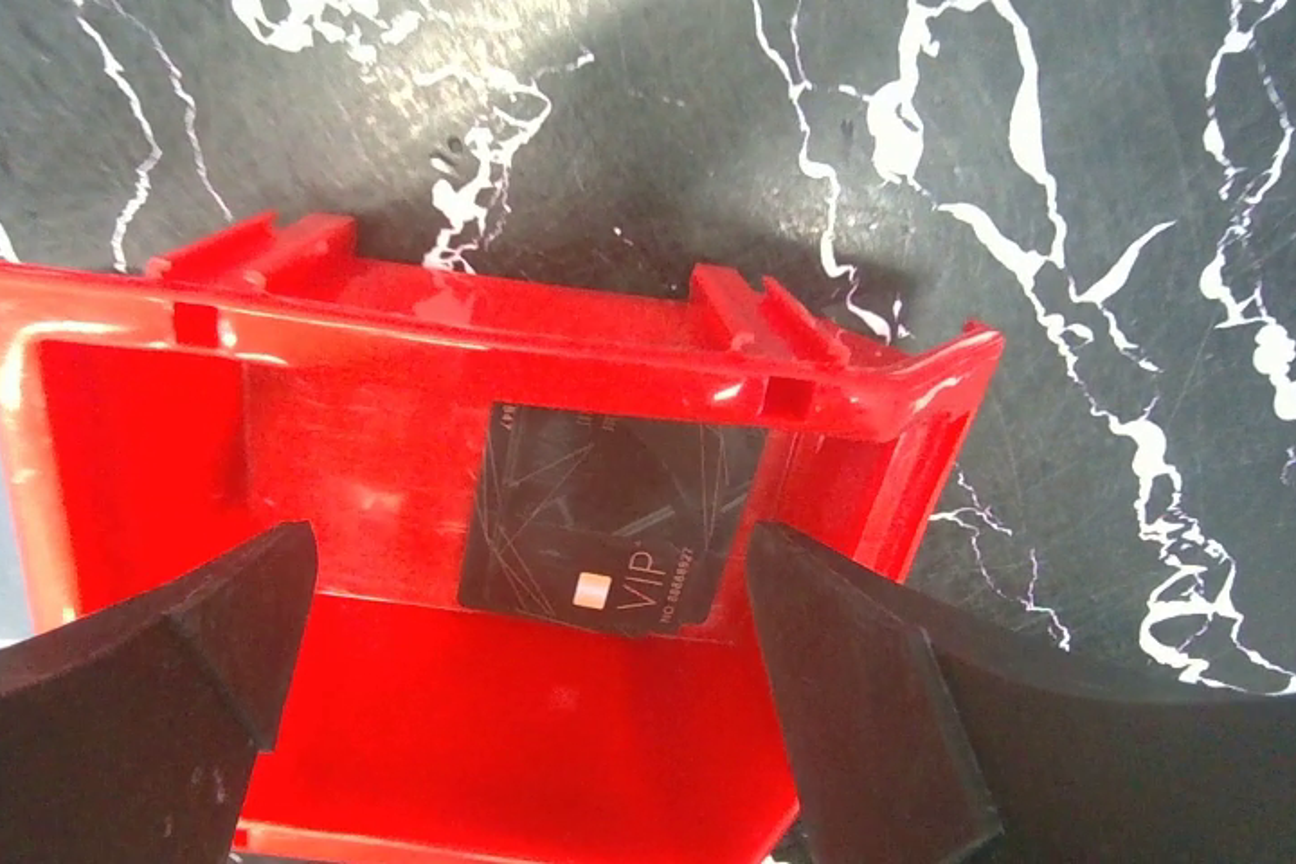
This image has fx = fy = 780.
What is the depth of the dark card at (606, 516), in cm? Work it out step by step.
True span ≈ 7.0 cm
Opposite edges: (478, 494), (733, 539)
Span in the image = √((733 − 478)² + (539 − 494)²) = 259 px
Distance = focal length × true span / span in the image = 780 × 7.0 / 259 = 21.1 cm
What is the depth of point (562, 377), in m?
0.112
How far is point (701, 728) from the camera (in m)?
0.197
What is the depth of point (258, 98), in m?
0.174
